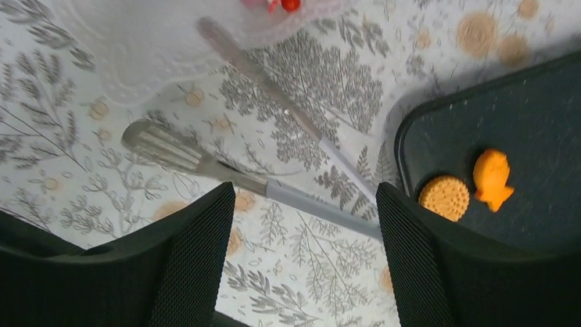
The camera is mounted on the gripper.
For a grab at the centre of this view, which way should the robot correct to get the black tray at 555,113, left or right?
Answer: right
If the round orange cookie were moved across to the opposite side of the gripper, which way would it go in the image, left or right?
Answer: left
